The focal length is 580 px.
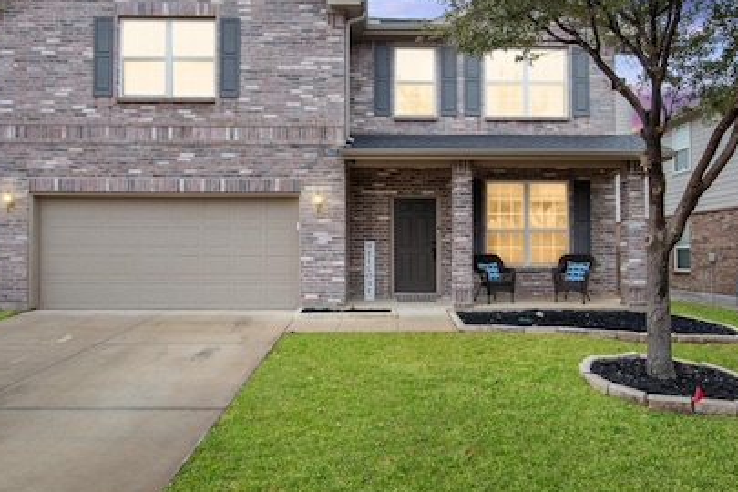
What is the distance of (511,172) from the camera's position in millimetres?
12607

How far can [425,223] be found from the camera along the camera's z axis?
12.7 meters

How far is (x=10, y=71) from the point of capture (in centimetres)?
1143

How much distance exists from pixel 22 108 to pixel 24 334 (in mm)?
4863

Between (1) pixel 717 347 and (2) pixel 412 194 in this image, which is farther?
(2) pixel 412 194

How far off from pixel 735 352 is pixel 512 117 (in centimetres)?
677

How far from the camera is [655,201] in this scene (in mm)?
5993

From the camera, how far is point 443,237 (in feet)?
41.4

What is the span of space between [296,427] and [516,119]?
9.71 m

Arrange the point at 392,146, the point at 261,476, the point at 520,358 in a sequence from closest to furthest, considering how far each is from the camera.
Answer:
the point at 261,476 < the point at 520,358 < the point at 392,146

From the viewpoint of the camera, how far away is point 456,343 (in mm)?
8048

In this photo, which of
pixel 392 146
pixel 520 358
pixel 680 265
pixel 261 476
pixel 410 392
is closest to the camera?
pixel 261 476

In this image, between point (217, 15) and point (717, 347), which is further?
point (217, 15)

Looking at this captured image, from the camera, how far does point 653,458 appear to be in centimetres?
406

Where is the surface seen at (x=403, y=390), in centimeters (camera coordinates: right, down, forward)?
(35, 143, 575)

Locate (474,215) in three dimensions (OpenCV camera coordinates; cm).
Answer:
(231, -66, 1250)

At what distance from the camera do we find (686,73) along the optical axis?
6.98 m

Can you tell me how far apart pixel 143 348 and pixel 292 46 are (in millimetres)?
6575

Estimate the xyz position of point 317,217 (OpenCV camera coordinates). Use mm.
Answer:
(-987, -563, 11393)

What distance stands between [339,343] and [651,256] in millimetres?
4179

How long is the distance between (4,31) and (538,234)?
11.6 meters

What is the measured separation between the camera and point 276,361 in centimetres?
711

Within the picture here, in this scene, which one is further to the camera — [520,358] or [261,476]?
[520,358]
